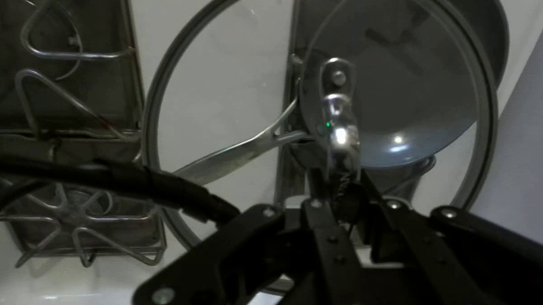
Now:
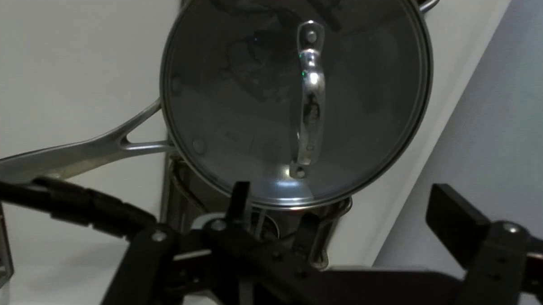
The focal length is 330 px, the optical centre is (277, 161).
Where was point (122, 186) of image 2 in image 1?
[246, 170]
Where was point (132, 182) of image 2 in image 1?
[254, 166]
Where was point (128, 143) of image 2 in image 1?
[277, 136]
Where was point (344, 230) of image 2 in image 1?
[427, 185]
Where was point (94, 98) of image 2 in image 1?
[226, 104]
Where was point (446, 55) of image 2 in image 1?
[517, 20]
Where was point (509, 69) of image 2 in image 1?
out of view
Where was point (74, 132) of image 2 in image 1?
[211, 133]
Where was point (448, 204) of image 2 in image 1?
on the gripper
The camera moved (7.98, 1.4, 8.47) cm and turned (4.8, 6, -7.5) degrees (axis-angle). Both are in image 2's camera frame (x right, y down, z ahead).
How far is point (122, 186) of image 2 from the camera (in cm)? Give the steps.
Match in image 1: (246, 170)
Lens distortion: small
Without the rotation = (246, 170) rotated by (-4.8, -6, 7.5) degrees = (208, 192)
Disparity in x = 208 - 122 = 86 px
Pixels from centre = 208 - 277 = -69 px
Depth = (focal length * move right - pixels from centre * move ahead) / disparity = (330 * 7.98 - (-69) * 8.47) / 86 = (2633.4 - (-584.43)) / 86 = 3217.83 / 86 = 37.4 cm
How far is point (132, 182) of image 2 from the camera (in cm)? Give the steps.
Match in image 1: (254, 166)
Lens distortion: small
Without the rotation = (254, 166) rotated by (-4.8, -6, 7.5) degrees = (216, 189)
Disparity in x = 216 - 132 = 84 px
Pixels from centre = 216 - 277 = -61 px
Depth = (focal length * move right - pixels from centre * move ahead) / disparity = (330 * 7.98 - (-61) * 8.47) / 84 = (2633.4 - (-516.67)) / 84 = 3150.07 / 84 = 37.5 cm
